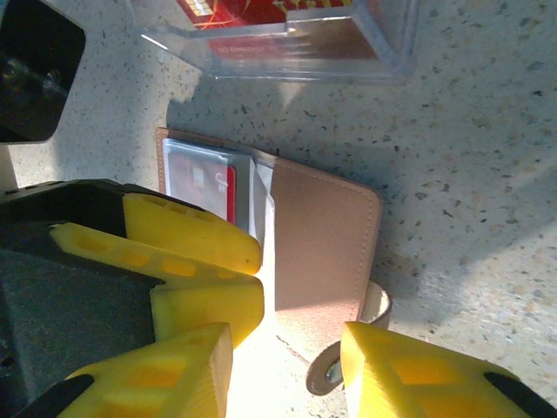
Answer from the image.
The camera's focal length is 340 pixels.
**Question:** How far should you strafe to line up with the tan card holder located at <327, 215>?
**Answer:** right: 2.0 centimetres

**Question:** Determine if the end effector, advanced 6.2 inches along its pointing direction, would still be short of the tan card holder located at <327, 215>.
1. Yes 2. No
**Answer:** 2.

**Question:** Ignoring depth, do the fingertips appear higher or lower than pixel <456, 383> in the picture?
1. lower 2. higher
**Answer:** 2.

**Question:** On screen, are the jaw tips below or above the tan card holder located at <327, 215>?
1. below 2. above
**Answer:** 1.

